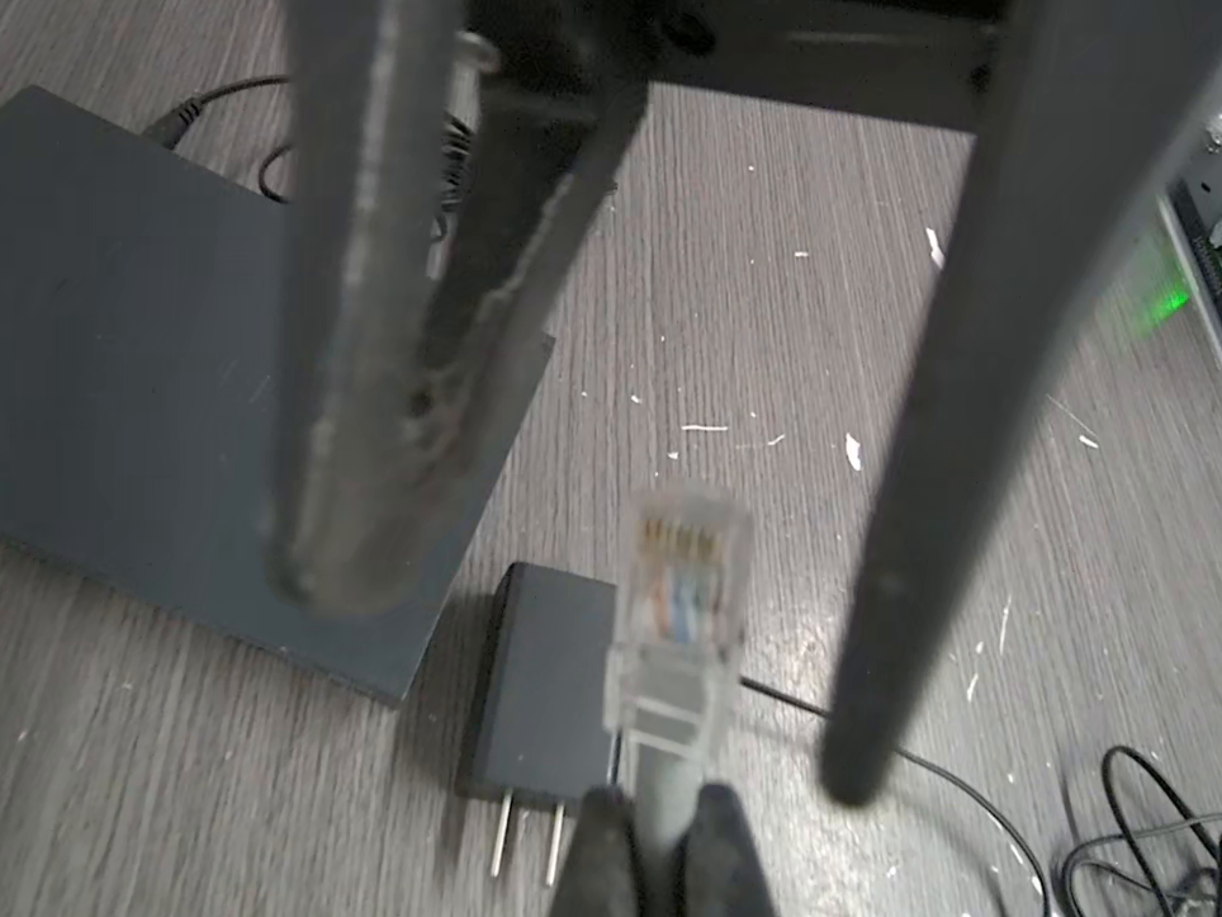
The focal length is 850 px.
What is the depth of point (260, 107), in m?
0.288
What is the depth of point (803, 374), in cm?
31.2
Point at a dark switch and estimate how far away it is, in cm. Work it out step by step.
Pixel: (37, 340)
Edges: (36, 557), (205, 168)
Apparent size = √((205 - 36)² + (557 - 168)²) = 424 px
Real size ≈ 10.5 cm
Depth = focal length · real size / apparent size = 850 · 10.5 / 424 = 21.0 cm
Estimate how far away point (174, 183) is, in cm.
23.5
